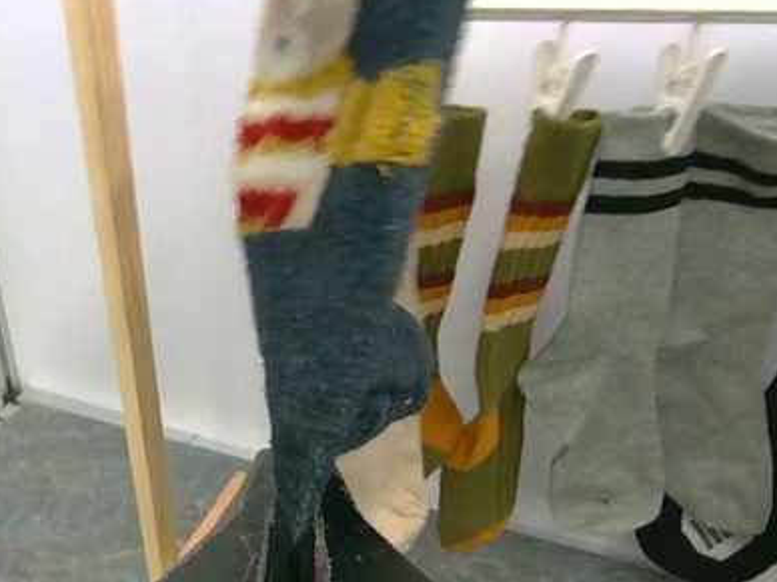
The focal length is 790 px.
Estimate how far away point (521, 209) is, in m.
0.407
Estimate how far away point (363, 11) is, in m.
0.101
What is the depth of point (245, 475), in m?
0.702
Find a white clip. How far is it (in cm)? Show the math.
Position in the image: (687, 71)
Endpoints: (659, 78), (706, 100)
Size in the image = √((706 - 659)² + (100 - 78)²) = 52 px
Real size ≈ 2.5 cm
Distance = focal length × real size / size in the image = 790 × 2.5 / 52 = 38.0 cm
